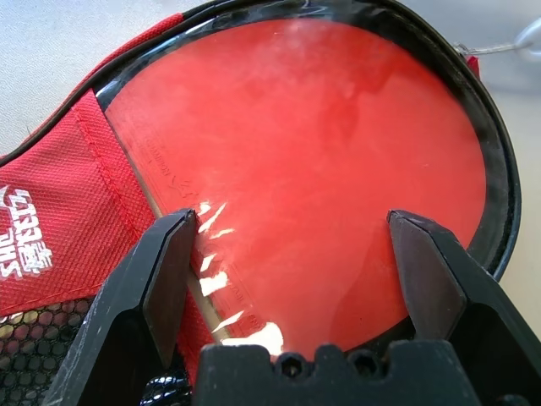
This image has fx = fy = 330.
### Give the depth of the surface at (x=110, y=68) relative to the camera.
~14.6 centimetres

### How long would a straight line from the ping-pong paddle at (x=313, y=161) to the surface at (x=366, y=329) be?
~6.7 centimetres

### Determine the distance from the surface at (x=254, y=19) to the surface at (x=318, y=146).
~7.9 centimetres

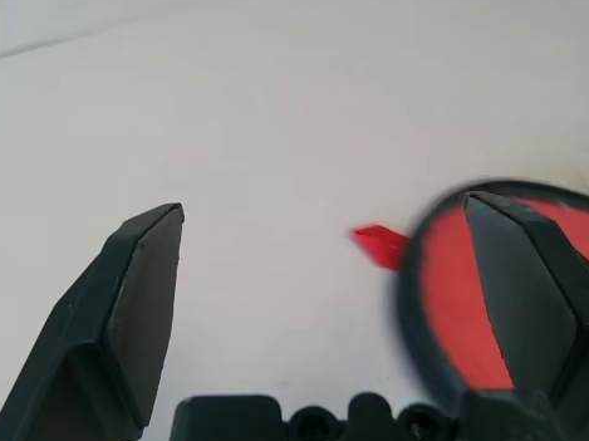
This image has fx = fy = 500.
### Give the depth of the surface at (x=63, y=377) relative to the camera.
~7.8 centimetres

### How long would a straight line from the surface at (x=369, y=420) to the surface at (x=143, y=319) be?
~5.2 centimetres

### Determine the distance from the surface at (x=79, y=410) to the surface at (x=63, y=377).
~0.8 centimetres

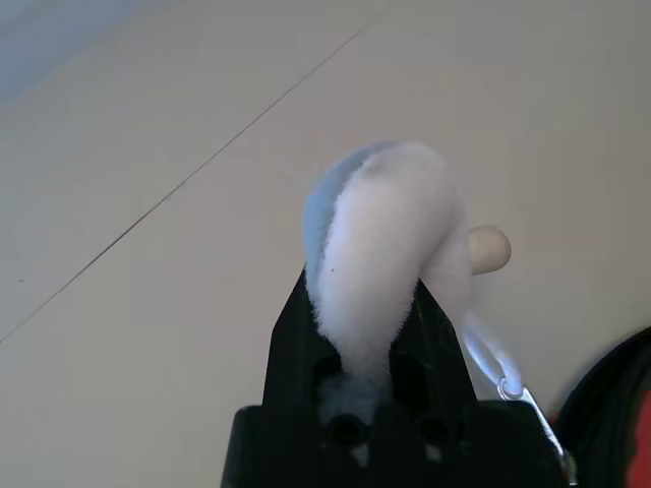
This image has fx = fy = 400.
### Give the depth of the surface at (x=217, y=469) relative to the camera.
~18.6 centimetres

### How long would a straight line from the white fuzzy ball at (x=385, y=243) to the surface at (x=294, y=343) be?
~3.0 centimetres

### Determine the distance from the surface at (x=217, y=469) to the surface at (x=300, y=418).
~15.2 centimetres

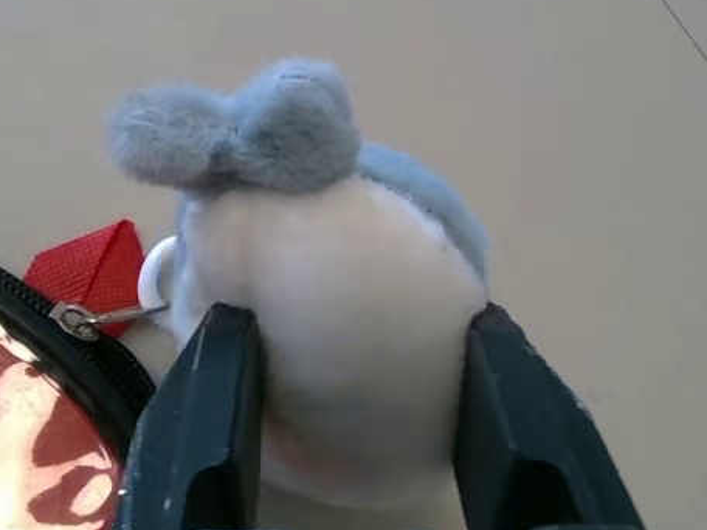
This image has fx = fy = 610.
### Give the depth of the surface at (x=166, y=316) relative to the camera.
~15.3 centimetres

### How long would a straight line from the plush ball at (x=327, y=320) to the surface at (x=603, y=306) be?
~15.6 centimetres

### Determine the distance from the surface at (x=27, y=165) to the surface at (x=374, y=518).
~13.2 centimetres

